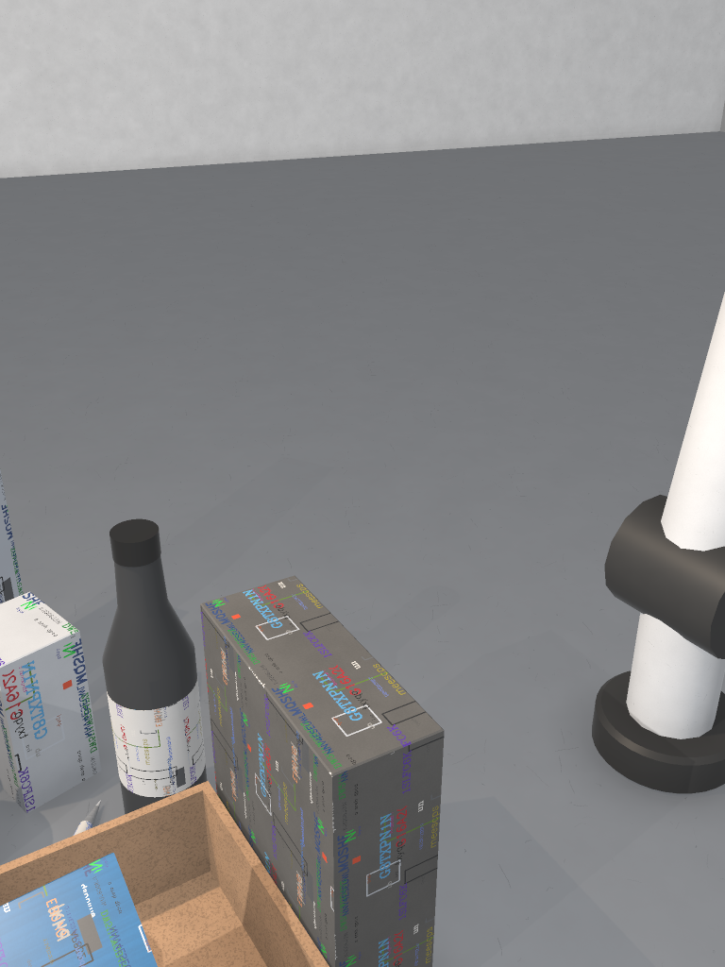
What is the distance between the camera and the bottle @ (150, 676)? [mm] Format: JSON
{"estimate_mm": 621}
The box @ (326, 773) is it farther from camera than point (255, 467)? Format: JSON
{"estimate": false}
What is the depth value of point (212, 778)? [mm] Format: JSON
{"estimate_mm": 737}
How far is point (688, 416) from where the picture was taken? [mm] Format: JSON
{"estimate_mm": 1354}
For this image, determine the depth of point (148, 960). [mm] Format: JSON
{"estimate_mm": 440}
